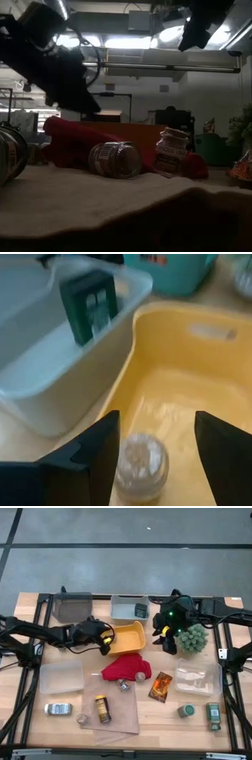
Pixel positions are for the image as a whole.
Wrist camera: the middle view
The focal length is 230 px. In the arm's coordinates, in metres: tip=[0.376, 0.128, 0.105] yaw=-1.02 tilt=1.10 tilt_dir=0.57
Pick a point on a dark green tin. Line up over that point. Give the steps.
Dark green tin: at (89, 305)
Where the gripper would land: (148, 458)
Error right in the image ≈ -0.057 m
Error up in the image ≈ 0.175 m
Image right, in the arm's axes = (cos(yaw), sin(yaw)) = (cos(-1.02), sin(-1.02)) = (0.523, -0.852)
Image up, in the arm's axes = (-sin(yaw), cos(yaw)) = (0.852, 0.523)
Move = error right · image right + error up · image up = -0.057 · (0.523, -0.852) + 0.175 · (0.852, 0.523) = (0.119, 0.140) m
Goal = tip + move = (0.376, 0.128) + (0.119, 0.140) = (0.495, 0.268) m
Distance to move = √(0.119² + 0.140²) = 0.184 m
Lined up to begin with (within 0.02 m)? 0.184 ≥ 0.02, so no
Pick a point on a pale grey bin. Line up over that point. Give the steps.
Pale grey bin: at (37, 359)
Where the gripper would land: (148, 458)
Error right in the image ≈ -0.132 m
Error up in the image ≈ 0.156 m
Image right, in the arm's axes = (cos(yaw), sin(yaw)) = (cos(-1.02), sin(-1.02)) = (0.523, -0.852)
Image up, in the arm's axes = (-sin(yaw), cos(yaw)) = (0.852, 0.523)
Move = error right · image right + error up · image up = -0.132 · (0.523, -0.852) + 0.156 · (0.852, 0.523) = (0.064, 0.194) m
Goal = tip + move = (0.376, 0.128) + (0.064, 0.194) = (0.440, 0.322) m
Distance to move = √(0.064² + 0.194²) = 0.204 m
Lined up to begin with (within 0.02 m)? 0.204 ≥ 0.02, so no
